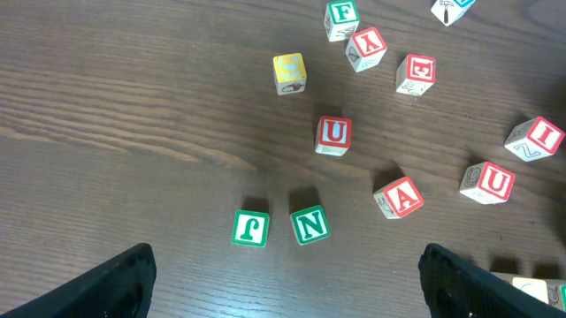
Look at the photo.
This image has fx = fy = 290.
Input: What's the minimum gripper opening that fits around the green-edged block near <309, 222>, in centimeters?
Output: 3.0 cm.
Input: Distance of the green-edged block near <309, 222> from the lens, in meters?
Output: 0.257 m.
